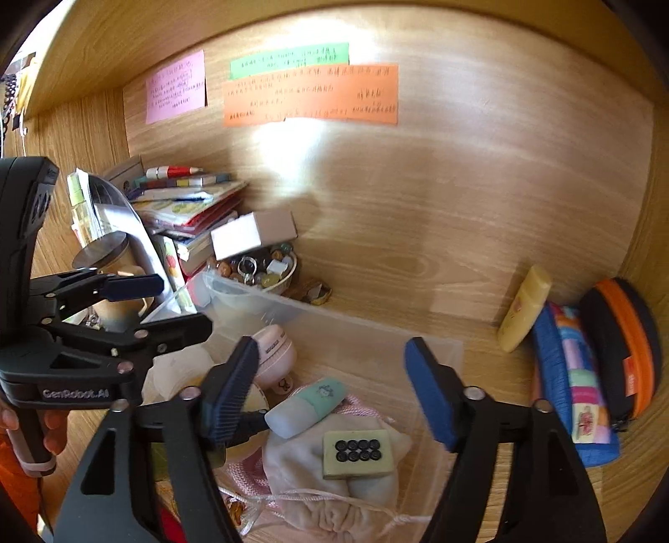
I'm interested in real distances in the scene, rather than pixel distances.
dist pixel (292, 88) to pixel (230, 103) = 8.7 cm.
pixel (279, 181) minus pixel (292, 88) depth = 7.1 cm.
range pixel (361, 133) to pixel (356, 234) = 11.2 cm.
nearer the camera, pixel (361, 133) or pixel (356, 234) = Pixel (361, 133).
pixel (230, 103) distance from lens = 24.4 cm.
3D distance between pixel (159, 128) and pixel (279, 181) = 24.3 cm.
distance camera to pixel (159, 128) = 29.2 cm.
depth to pixel (296, 149) = 25.8 cm.
